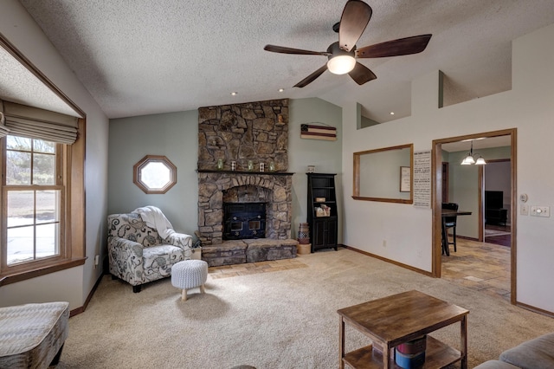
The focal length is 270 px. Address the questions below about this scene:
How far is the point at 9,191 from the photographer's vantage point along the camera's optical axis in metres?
2.37

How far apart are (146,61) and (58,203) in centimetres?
174

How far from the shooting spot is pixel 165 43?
2.38 metres

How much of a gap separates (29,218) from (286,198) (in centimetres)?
383

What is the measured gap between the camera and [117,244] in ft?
11.9

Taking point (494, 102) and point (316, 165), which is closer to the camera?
point (494, 102)

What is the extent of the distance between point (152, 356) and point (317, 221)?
3.92 metres

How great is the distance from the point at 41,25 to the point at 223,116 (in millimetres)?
3250

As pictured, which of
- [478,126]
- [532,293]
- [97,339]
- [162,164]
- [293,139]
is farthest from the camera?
[293,139]

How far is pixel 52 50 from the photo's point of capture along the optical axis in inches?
83.9

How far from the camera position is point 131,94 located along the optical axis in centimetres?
345

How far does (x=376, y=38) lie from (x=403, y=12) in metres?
0.49

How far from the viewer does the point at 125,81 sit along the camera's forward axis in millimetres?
3023

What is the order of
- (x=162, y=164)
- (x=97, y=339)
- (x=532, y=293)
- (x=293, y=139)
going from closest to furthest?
1. (x=97, y=339)
2. (x=532, y=293)
3. (x=162, y=164)
4. (x=293, y=139)

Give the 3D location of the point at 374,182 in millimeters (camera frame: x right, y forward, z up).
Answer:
(2292, 6316, 51)

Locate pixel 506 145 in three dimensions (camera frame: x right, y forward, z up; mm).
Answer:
(5491, 6410, 920)

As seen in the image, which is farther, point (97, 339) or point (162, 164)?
point (162, 164)

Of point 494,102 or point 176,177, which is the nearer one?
point 494,102

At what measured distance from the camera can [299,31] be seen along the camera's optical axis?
2684 millimetres

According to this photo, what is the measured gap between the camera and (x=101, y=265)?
13.0 feet

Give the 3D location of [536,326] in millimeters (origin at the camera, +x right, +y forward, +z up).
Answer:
(2567, 2656, -1401)

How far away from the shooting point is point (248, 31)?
2486 millimetres

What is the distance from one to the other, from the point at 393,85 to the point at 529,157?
232cm
